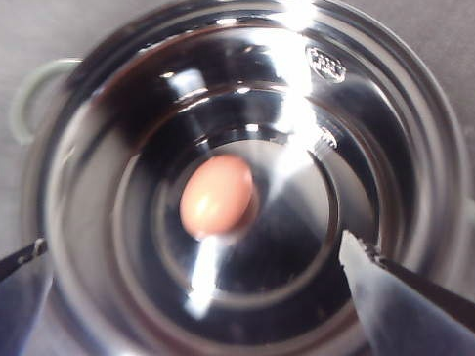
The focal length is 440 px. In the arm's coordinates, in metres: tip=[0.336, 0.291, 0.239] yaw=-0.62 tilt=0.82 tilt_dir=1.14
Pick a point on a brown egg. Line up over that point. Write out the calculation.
Brown egg: pixel (217, 195)
Where the gripper would land: (248, 315)
Error right in the image ≈ -0.013 m
Error up in the image ≈ 0.068 m
Image right, in the arm's axes = (cos(yaw), sin(yaw)) = (cos(-0.62), sin(-0.62)) = (0.814, -0.581)
Image up, in the arm's axes = (-sin(yaw), cos(yaw)) = (0.581, 0.814)
Move = error right × image right + error up × image up = -0.013 × (0.814, -0.581) + 0.068 × (0.581, 0.814) = (0.029, 0.063) m
Goal = tip + move = (0.336, 0.291) + (0.029, 0.063) = (0.365, 0.354) m
Length of the move = √(0.029² + 0.063²) = 0.069 m
Lined up before moving (within 0.02 m)? 0.069 ≥ 0.02, so no
